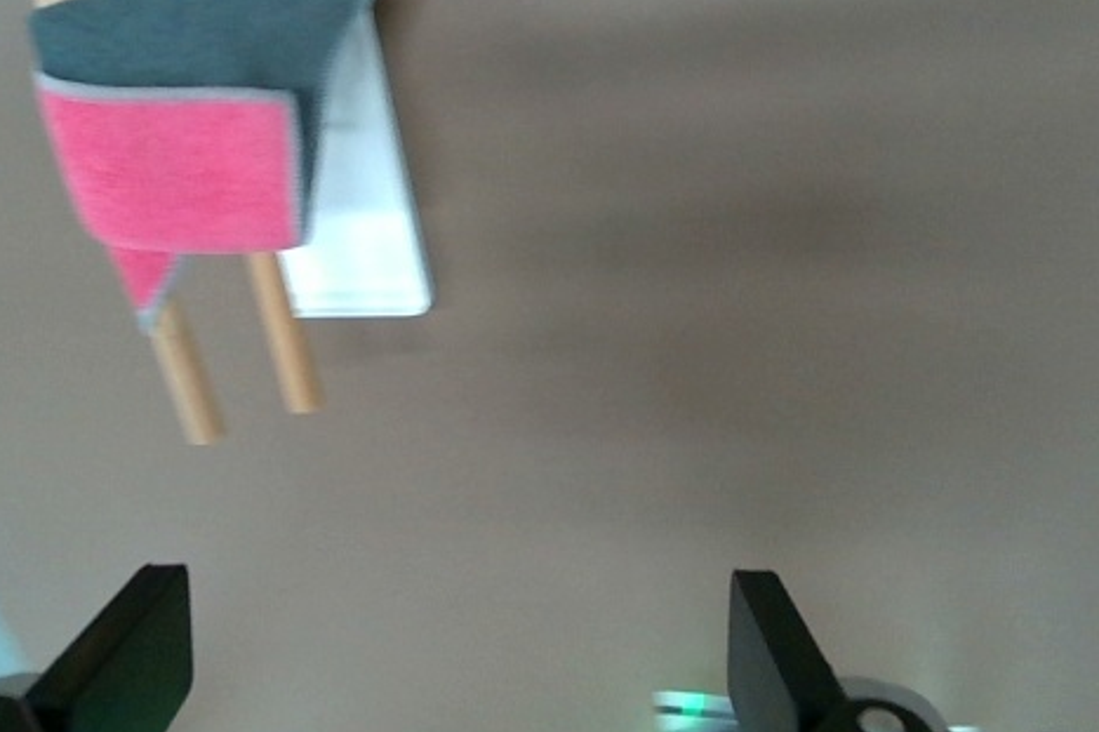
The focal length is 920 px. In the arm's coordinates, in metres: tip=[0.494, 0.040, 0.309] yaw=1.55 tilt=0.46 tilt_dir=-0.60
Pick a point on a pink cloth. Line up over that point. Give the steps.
Pink cloth: at (172, 172)
Where the gripper would land: (669, 82)
Offset right in the image: about -0.183 m
Offset up in the image: about -0.009 m
Image right, in the arm's axes = (cos(yaw), sin(yaw)) = (cos(1.55), sin(1.55)) = (0.021, 1.000)
Image up, in the arm's axes = (-sin(yaw), cos(yaw)) = (-1.000, 0.021)
Move = offset right * image right + offset up * image up = -0.183 * (0.021, 1.000) + (-0.009) * (-1.000, 0.021) = (0.005, -0.183) m
Goal = tip + move = (0.494, 0.040) + (0.005, -0.183) = (0.499, -0.143) m
Length of the move = sqrt(0.005^2 + (-0.183)^2) = 0.183 m
Lined up before the move (within 0.02 m)? 0.183 >= 0.02, so no
